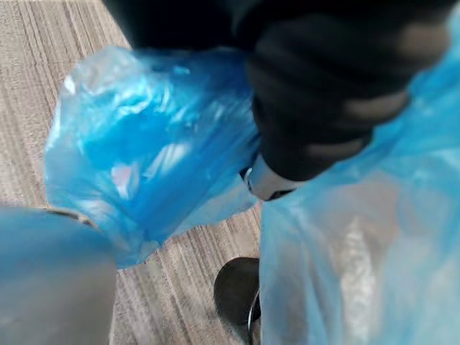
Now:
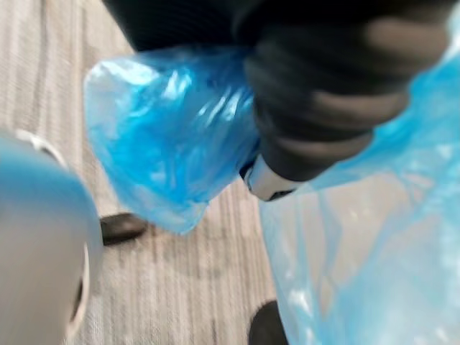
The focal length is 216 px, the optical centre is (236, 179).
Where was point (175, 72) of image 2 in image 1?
moved
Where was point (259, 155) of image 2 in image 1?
on the gripper
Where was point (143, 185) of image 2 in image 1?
moved
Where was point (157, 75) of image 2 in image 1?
moved
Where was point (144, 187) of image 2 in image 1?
moved
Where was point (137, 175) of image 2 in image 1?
moved
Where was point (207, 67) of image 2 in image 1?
moved
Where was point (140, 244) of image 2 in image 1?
hidden
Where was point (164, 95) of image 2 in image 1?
moved
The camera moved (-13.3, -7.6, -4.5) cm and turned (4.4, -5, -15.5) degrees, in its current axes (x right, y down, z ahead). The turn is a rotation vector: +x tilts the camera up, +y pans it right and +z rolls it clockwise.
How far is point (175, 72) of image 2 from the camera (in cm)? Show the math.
In image 1: it moved, so can't triangulate
Depth by eye ≈ 7.5 cm
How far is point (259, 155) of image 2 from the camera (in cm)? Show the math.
In image 1: it moves with the camera, so can't triangulate
Depth by eye ≈ 9.1 cm
